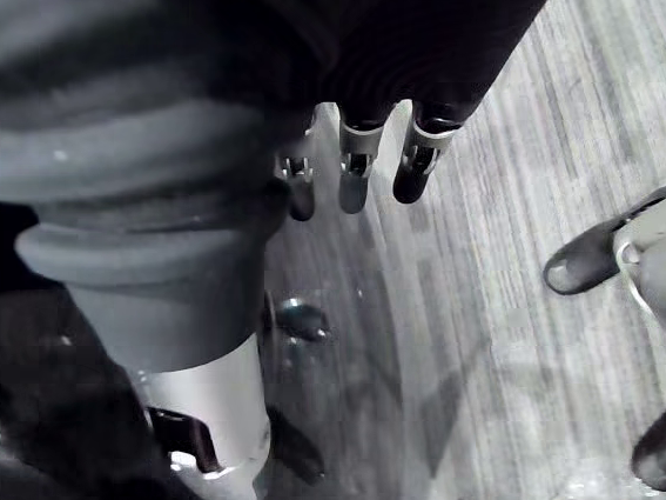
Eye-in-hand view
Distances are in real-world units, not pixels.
Going straight from pixel (364, 250) to pixel (453, 284) covers fifteen centimetres.
The range from the camera to pixel (593, 304) is forty-nine centimetres.
Pixel (256, 311) appears at a camera distance of six centimetres.
Of pixel (210, 487) and pixel (130, 175), the one in front from the camera's view is pixel (130, 175).
The z-distance from the camera to pixel (364, 250) is sixty centimetres.
In this image, the depth of pixel (513, 159) is roughly fifty-five centimetres.
